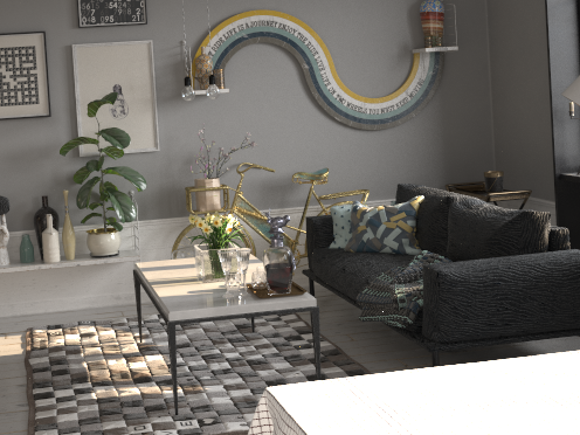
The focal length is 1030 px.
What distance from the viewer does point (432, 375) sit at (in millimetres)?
2712

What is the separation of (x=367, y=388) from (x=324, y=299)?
472 centimetres

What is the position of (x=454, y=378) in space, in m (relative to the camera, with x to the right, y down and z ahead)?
(0.41, 0.40, 2.68)

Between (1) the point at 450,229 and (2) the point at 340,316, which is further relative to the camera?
(2) the point at 340,316

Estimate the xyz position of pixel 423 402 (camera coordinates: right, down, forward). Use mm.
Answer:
(308, 428, 2502)

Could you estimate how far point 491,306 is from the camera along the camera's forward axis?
17.1 feet

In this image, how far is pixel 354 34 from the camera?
7724 mm

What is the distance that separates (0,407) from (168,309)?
1.07 meters

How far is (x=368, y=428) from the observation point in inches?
92.2

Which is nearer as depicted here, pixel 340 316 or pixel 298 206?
pixel 340 316

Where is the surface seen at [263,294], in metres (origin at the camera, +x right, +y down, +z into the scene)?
(-0.13, 0.37, 5.13)

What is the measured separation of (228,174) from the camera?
760cm

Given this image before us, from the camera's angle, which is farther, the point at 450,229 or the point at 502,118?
the point at 502,118

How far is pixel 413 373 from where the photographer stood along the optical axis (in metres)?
2.74

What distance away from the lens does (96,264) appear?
742 cm

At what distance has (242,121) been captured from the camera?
758 cm

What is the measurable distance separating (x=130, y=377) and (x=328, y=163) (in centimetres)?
279

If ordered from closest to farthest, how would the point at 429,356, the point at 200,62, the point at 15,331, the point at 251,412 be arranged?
the point at 251,412 → the point at 429,356 → the point at 15,331 → the point at 200,62

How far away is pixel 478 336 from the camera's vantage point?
524cm

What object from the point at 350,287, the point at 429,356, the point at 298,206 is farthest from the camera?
the point at 298,206

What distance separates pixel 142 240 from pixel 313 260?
133 cm

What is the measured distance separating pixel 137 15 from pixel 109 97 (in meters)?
0.72

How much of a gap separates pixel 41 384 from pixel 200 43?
297 centimetres
